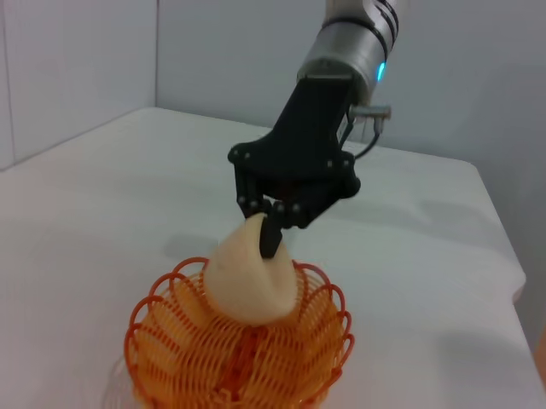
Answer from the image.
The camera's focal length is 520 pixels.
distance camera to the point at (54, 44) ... 67 centimetres
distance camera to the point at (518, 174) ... 91 centimetres
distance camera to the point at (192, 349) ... 38 centimetres
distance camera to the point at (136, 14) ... 85 centimetres
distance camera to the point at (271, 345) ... 39 centimetres
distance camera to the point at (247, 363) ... 37 centimetres
